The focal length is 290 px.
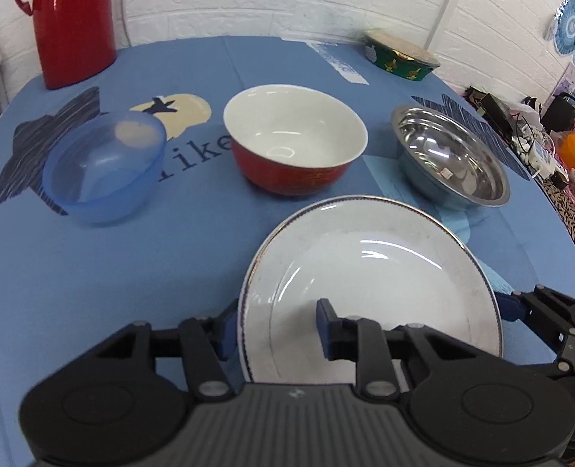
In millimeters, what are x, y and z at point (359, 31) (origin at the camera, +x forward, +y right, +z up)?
(496, 150, 440)

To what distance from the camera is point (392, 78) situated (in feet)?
1.431

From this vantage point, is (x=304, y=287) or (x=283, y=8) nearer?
(x=304, y=287)

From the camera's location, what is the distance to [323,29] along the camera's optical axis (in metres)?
0.478

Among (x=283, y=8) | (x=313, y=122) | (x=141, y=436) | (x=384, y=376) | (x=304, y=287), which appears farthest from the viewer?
(x=283, y=8)

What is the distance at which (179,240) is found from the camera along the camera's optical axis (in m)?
0.191

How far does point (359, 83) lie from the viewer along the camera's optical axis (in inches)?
15.33

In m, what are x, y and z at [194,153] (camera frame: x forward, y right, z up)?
(0.241, -0.084, 0.072)

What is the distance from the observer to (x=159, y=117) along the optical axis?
0.266 metres

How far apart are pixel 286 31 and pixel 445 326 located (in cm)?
56.7

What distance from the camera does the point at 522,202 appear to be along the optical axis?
305 millimetres

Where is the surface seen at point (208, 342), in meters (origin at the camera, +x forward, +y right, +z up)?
(0.085, -0.026, -0.035)

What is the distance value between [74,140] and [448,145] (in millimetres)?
372

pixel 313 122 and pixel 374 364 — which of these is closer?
pixel 374 364

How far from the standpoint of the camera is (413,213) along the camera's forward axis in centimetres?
18.6

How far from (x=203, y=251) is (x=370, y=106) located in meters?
0.294

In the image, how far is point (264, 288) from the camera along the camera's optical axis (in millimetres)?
150

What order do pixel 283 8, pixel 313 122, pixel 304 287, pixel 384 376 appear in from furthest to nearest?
pixel 283 8 > pixel 313 122 > pixel 304 287 > pixel 384 376

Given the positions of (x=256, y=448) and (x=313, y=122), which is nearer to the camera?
(x=256, y=448)

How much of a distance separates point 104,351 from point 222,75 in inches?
14.30

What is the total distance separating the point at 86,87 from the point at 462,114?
625 mm

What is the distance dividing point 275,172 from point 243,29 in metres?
0.443

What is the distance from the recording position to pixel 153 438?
4.1 cm
